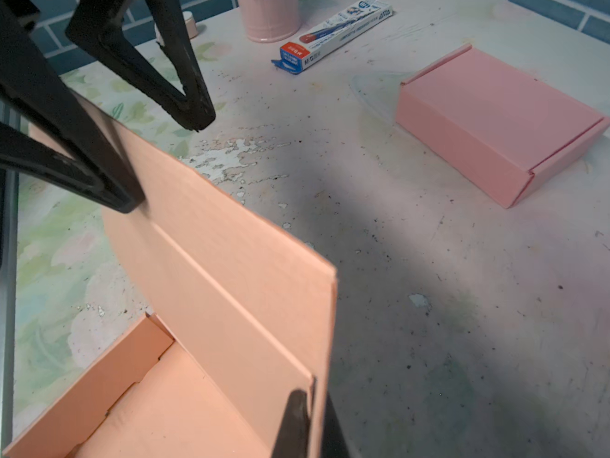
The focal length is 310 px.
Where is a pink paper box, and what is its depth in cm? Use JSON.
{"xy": [505, 127], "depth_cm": 27.5}
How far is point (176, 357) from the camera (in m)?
0.236
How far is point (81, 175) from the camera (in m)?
0.114
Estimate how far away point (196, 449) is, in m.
0.203
